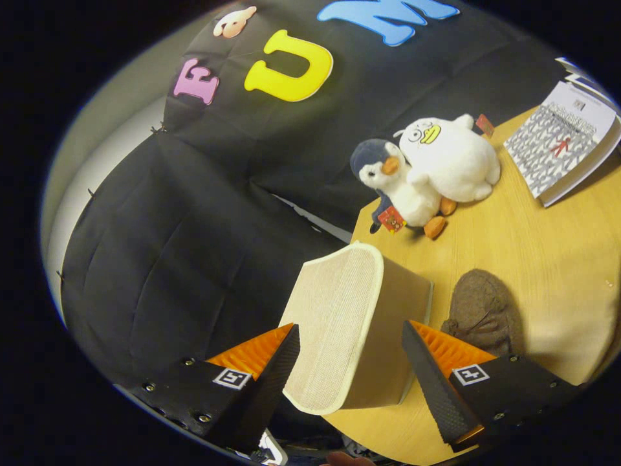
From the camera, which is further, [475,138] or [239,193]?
[239,193]

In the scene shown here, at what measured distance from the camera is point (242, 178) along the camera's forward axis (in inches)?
42.05

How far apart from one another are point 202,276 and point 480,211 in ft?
3.37

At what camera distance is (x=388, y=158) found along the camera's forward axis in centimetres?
32.0

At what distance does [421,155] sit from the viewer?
29.1 cm

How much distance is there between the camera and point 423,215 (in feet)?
1.12

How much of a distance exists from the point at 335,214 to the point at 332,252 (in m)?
0.23

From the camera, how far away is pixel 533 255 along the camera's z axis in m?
0.15

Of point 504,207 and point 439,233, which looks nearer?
point 504,207

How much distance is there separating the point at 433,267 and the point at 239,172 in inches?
41.71

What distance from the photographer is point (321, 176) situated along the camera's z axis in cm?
86.2

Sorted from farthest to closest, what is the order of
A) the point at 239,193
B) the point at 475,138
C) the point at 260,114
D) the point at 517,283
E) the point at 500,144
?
the point at 239,193 > the point at 260,114 > the point at 500,144 > the point at 475,138 > the point at 517,283

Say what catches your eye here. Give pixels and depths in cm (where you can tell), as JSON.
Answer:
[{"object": "grey patterned book", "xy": [561, 142]}, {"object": "white plush duck", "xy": [448, 158], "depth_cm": 25.6}]

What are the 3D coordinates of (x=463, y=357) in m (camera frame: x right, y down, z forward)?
(0.072, 0.072, 0.067)

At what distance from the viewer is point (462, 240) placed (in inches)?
11.36

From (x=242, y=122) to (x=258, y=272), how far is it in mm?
783

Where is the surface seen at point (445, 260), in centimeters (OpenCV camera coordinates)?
(22.7, 5.3, 30.6)

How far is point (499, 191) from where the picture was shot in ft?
0.81
